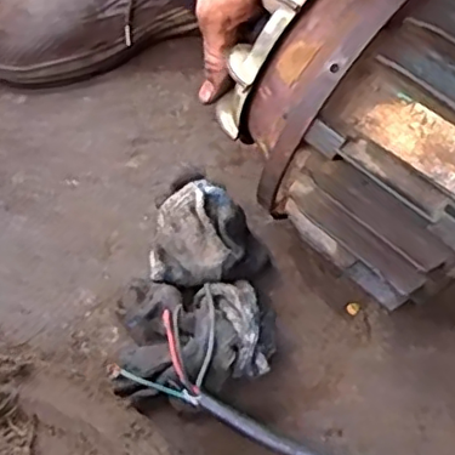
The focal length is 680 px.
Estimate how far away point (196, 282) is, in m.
0.417
